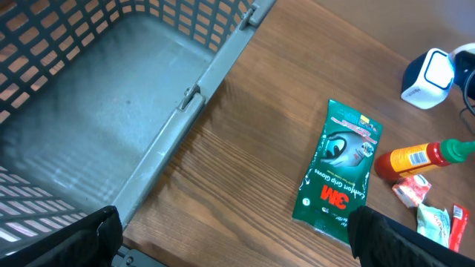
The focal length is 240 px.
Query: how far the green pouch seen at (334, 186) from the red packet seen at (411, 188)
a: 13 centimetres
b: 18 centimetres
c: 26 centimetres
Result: b: 18 centimetres
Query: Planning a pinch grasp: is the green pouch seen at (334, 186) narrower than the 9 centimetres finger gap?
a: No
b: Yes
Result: a: No
